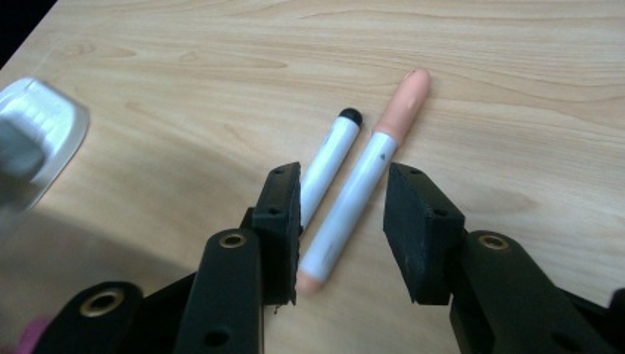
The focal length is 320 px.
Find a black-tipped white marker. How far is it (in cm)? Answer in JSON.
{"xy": [332, 158], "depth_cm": 17.5}
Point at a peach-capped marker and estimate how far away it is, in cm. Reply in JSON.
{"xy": [376, 158], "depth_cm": 16.3}
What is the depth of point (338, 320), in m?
0.152
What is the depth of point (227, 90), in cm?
24.4
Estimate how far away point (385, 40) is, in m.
0.212
